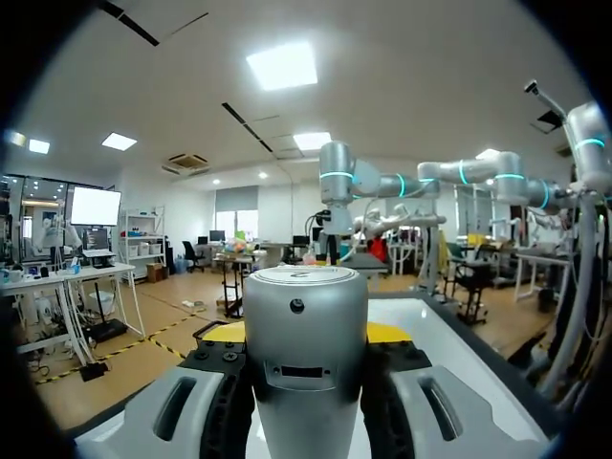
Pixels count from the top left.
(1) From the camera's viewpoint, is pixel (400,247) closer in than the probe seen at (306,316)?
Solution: no
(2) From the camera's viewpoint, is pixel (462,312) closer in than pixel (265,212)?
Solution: yes
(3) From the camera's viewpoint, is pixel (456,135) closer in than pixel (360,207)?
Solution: yes
